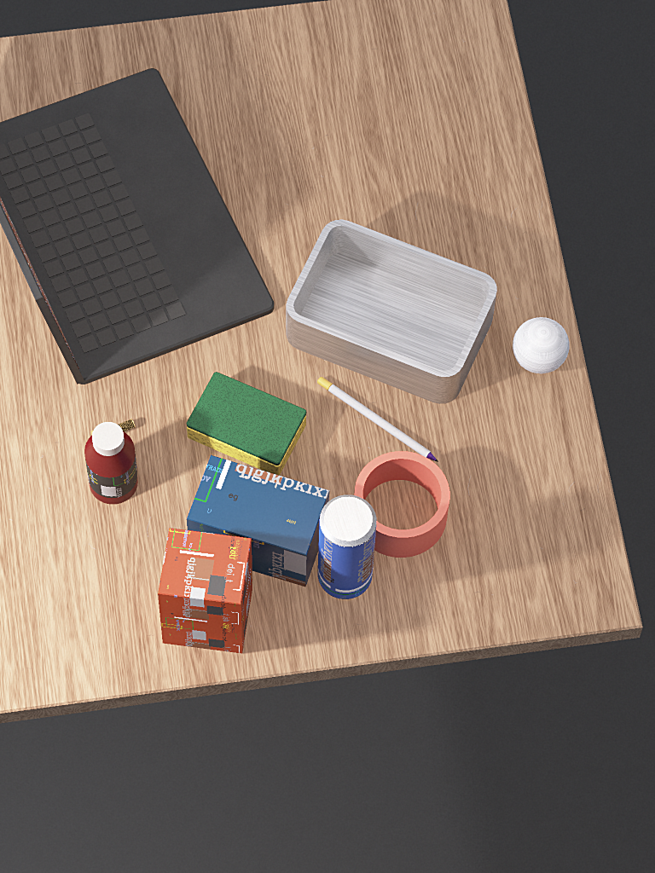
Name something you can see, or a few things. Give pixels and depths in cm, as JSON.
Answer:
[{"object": "box", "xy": [262, 516], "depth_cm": 259.7}, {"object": "can", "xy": [346, 546], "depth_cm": 252.8}]

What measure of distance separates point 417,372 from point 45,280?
0.396 m

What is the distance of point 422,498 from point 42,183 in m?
0.524

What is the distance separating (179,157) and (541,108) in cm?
121.0

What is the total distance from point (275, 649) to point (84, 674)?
0.183 metres

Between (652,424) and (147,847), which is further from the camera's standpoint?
(652,424)

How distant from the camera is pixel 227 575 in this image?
252.0 centimetres

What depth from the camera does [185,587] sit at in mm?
2514

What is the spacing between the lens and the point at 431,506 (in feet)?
8.827

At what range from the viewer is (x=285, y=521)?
2.595 metres

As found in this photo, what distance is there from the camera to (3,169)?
2838 millimetres

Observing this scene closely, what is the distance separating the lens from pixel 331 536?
2529mm

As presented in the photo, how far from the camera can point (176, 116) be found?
9.421ft

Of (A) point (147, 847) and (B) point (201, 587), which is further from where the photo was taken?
(A) point (147, 847)

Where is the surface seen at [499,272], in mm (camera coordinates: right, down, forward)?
(177, -169, 2809)

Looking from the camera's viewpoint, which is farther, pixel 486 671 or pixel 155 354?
pixel 486 671

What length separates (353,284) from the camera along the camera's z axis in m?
2.796

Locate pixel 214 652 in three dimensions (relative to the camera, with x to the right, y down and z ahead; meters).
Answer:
(-0.108, 0.207, 2.618)
